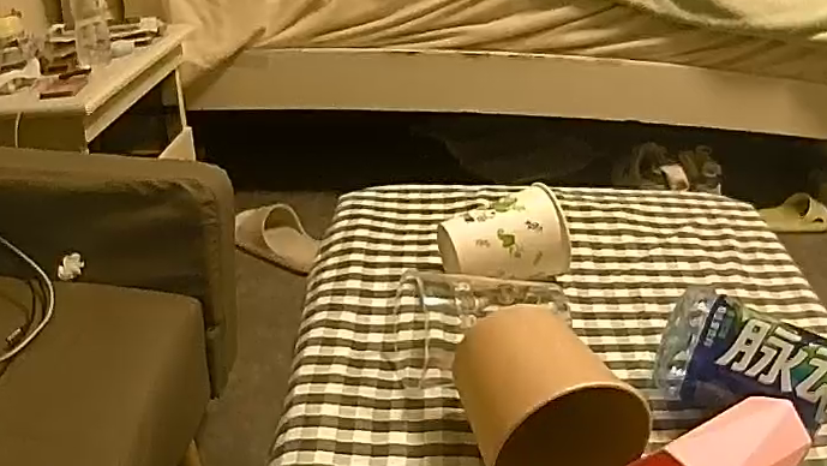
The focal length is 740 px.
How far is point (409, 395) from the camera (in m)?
0.449
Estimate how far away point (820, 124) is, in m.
1.499
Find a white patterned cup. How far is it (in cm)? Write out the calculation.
Position in the image: (514, 237)
Edges: (438, 247), (567, 227)
Size in the image = sqrt((567 - 438)**2 + (247 - 227)**2) = 131 px
Physical size ~ 9.3 cm
Depth = focal length * physical size / size in the image = 740 * 9.3 / 131 = 52.5 cm
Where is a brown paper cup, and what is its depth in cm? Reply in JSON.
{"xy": [561, 448], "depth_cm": 39.6}
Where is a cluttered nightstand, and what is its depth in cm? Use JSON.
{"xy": [121, 106], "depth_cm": 120.0}
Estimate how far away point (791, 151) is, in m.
1.861
